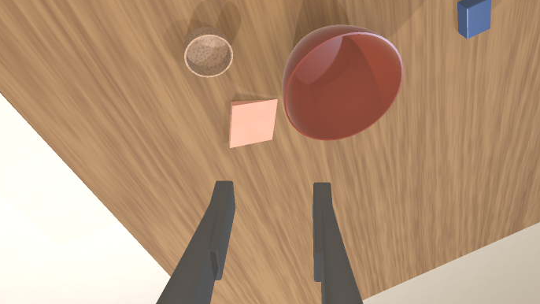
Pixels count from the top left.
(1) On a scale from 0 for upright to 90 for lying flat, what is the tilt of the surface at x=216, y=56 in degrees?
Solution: 90
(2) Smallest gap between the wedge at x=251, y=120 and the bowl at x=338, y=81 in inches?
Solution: 1.2
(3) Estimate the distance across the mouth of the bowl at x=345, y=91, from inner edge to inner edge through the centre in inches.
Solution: 5.0
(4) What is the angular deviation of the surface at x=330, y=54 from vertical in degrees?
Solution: 90
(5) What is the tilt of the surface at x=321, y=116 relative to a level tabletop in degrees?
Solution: 68
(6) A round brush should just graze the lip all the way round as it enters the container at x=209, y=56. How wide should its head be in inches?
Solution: 1.7
